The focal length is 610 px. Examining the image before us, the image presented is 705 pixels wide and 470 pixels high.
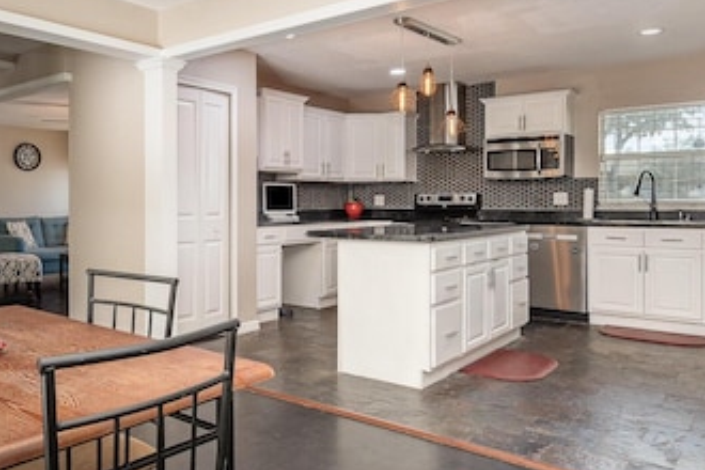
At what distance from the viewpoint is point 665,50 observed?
564 cm

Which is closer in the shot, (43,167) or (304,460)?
(304,460)

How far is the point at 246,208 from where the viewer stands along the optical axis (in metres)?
5.12

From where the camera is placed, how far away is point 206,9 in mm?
3657

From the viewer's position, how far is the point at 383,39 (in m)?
4.89

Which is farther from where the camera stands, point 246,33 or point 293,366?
point 293,366

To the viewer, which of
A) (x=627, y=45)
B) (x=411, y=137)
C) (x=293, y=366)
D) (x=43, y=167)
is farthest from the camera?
(x=43, y=167)

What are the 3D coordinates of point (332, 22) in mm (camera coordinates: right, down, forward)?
(-124, -1159, 3223)

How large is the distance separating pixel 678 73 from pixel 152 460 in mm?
6220

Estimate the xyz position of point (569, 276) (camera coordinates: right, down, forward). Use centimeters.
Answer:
(190, 34, 595)

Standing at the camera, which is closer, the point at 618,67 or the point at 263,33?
the point at 263,33

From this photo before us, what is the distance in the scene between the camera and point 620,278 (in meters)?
5.77

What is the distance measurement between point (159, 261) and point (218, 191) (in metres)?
1.09

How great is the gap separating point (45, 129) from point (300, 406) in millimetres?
8906

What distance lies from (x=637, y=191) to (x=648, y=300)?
3.82 feet

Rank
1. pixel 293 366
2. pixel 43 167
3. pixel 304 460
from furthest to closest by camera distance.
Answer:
1. pixel 43 167
2. pixel 293 366
3. pixel 304 460

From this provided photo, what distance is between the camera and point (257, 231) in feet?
17.8

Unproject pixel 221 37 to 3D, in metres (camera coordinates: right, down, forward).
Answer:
(-0.82, -1.22, 3.56)

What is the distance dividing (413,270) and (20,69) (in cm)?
401

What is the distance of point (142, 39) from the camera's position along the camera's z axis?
3773 mm

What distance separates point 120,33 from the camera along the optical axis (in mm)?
3626

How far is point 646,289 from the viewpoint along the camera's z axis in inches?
223

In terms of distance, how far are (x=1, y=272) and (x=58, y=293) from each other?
44.0 inches
